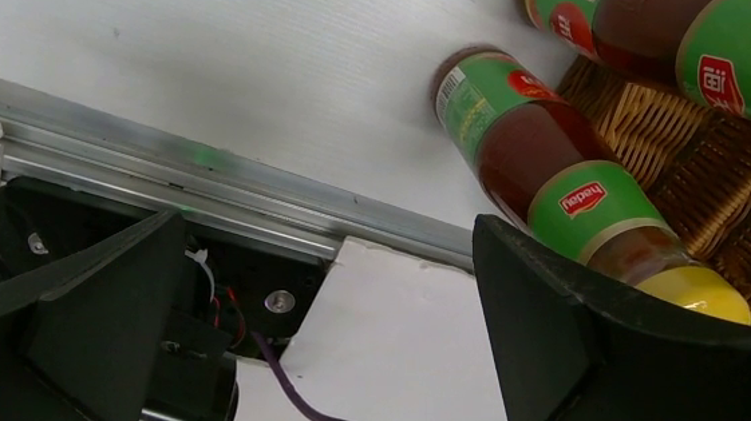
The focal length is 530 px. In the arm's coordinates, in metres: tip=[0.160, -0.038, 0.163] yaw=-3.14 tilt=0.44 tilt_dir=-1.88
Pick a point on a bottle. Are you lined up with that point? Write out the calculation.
Bottle: at (683, 20)
Going straight down, the gripper lands at: (297, 69)
Offset right in the image ≈ 0.119 m
Offset up in the image ≈ 0.049 m
Image right, in the arm's axes = (cos(yaw), sin(yaw)) = (cos(-3.14), sin(-3.14)) = (-1.000, -0.002)
Image up, in the arm's axes = (-sin(yaw), cos(yaw)) = (0.002, -1.000)
Move = offset right × image right + offset up × image up = 0.119 × (-1.000, -0.002) + 0.049 × (0.002, -1.000) = (-0.119, -0.049) m
Goal = tip + move = (0.160, -0.038) + (-0.119, -0.049) = (0.041, -0.087) m
Distance to move = √((-0.119)² + (-0.049)²) = 0.129 m
Lined up (within 0.02 m)? 0.129 ≥ 0.02, so no
